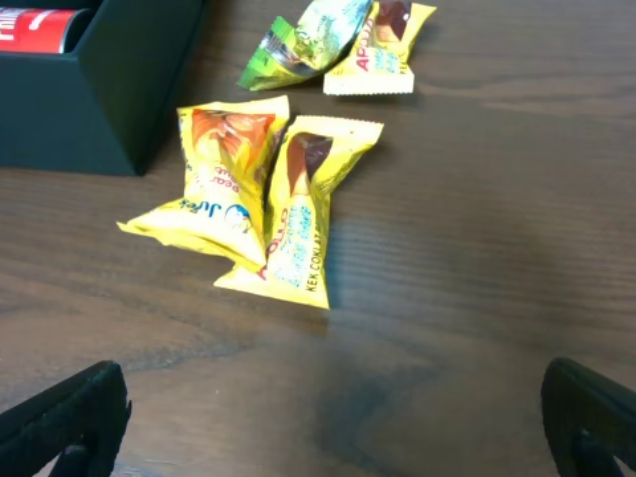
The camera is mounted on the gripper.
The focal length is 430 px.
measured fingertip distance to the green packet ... 8.6 inches
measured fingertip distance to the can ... 8.5 inches
